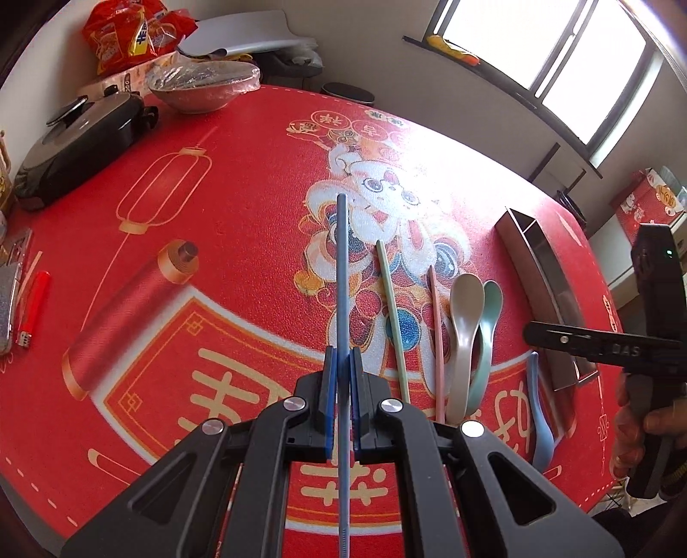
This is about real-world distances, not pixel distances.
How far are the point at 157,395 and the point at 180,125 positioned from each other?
38.7 cm

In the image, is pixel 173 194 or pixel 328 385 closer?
pixel 328 385

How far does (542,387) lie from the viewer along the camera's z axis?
23.1 centimetres

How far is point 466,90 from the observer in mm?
899

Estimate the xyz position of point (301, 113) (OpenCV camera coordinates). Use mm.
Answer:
(-71, -304, 393)

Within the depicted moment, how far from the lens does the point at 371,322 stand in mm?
220

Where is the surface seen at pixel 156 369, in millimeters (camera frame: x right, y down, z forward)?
(-135, 61, 152)

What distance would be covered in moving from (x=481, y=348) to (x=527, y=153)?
152.9 centimetres

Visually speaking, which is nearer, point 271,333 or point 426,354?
point 271,333

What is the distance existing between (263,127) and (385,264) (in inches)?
11.47

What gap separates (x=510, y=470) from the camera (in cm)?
4.3

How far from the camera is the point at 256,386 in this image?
0.169 meters

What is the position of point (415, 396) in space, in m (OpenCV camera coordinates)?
(0.060, 0.090, 0.194)

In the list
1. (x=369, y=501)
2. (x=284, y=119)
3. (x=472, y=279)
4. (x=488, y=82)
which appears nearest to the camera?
(x=369, y=501)

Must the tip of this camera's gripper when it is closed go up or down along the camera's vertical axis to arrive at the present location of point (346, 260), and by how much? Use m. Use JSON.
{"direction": "up", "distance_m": 0.049}

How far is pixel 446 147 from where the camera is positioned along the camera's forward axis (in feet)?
1.588

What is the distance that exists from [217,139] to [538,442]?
542 millimetres

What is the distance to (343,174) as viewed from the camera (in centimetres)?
31.8

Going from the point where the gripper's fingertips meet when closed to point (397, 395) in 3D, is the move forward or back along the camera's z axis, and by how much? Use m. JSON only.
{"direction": "forward", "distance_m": 0.061}

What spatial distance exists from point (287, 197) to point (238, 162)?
0.291 ft

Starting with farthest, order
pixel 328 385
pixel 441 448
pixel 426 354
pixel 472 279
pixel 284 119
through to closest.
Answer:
1. pixel 284 119
2. pixel 472 279
3. pixel 426 354
4. pixel 328 385
5. pixel 441 448

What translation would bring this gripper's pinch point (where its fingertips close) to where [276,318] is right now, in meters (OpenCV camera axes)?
(-0.050, -0.009, 0.069)

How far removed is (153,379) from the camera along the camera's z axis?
5.80 inches

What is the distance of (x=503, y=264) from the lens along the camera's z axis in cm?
32.1

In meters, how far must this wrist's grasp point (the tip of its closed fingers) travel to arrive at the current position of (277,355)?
0.074

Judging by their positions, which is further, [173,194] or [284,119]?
[284,119]

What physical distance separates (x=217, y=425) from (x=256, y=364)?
0.122m
